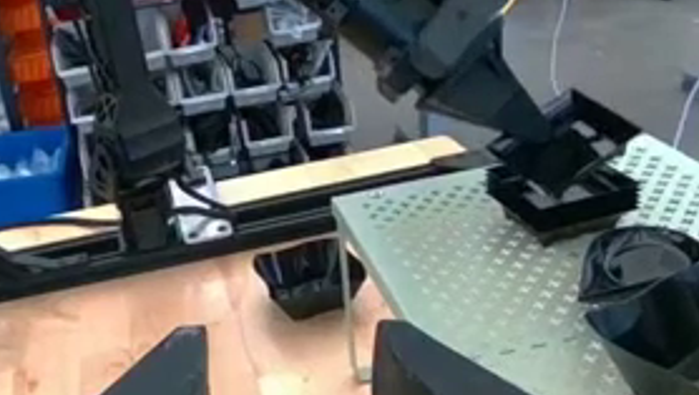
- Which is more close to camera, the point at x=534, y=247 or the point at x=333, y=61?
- the point at x=534, y=247
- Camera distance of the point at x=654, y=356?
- around 0.39 metres
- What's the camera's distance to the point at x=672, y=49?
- around 3.67 metres
